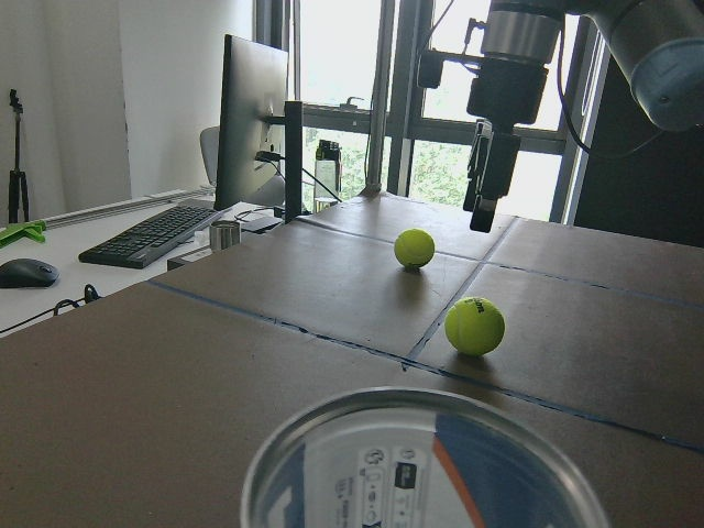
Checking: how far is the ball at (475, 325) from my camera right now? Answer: 56.6cm.
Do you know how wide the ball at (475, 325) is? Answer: 6.5cm.
